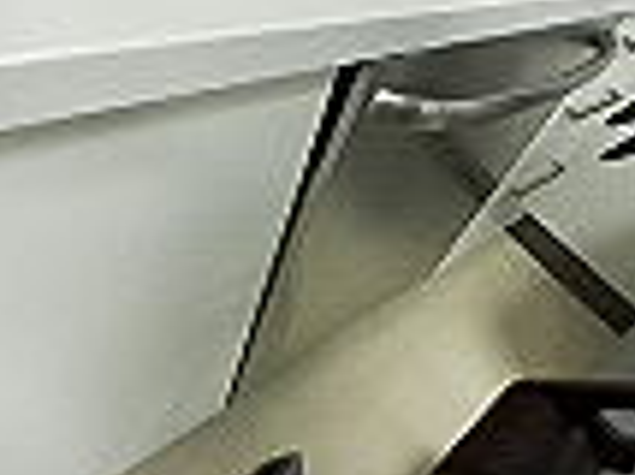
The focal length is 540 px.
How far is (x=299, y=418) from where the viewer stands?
1.126 meters

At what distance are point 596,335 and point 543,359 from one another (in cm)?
24.8

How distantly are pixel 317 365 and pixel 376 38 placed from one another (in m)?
0.917

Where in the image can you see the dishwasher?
(394, 252)

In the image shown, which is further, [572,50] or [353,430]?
[353,430]

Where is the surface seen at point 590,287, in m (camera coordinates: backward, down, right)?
(-1.549, 0.153, 0.828)

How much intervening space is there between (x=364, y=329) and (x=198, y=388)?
556mm

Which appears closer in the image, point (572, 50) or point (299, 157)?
point (299, 157)

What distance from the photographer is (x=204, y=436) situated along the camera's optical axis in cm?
105.6

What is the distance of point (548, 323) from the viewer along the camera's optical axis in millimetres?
1499

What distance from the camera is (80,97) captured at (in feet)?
1.009

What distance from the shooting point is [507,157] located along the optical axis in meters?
0.993

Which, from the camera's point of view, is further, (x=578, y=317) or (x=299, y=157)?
(x=578, y=317)

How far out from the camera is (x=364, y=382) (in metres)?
1.221

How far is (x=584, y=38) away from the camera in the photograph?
762 mm

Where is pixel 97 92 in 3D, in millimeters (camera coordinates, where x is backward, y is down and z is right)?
(-312, -79, -118)

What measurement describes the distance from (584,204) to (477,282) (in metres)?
0.380

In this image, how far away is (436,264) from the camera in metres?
1.285
